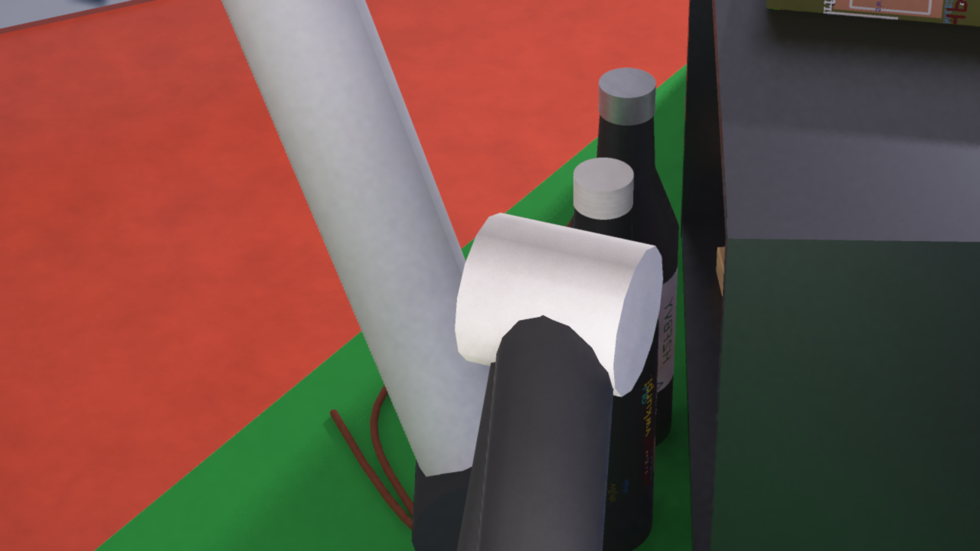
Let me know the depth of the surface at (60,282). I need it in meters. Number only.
2.854
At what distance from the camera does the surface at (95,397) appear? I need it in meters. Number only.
2.683
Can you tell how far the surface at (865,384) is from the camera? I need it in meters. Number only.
1.056
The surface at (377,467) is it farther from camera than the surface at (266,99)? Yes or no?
Yes.
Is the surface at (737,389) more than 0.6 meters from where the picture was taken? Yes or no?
Yes.
